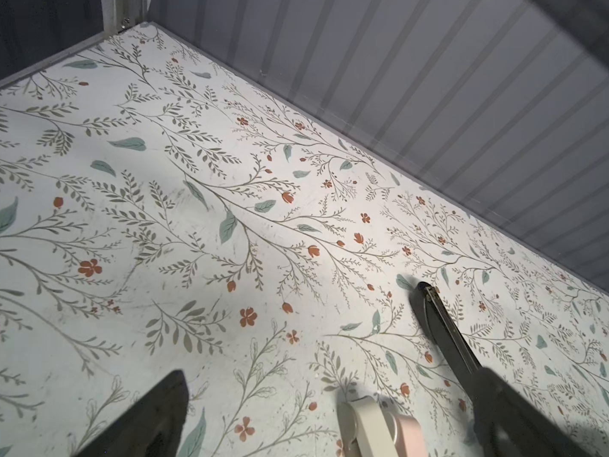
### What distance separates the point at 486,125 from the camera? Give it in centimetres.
45.8cm

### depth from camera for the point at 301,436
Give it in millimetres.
237mm

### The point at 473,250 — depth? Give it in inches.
18.7in

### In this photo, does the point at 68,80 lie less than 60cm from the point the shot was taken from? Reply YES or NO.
YES

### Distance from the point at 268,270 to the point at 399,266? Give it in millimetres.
185mm

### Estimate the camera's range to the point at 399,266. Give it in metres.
0.383m

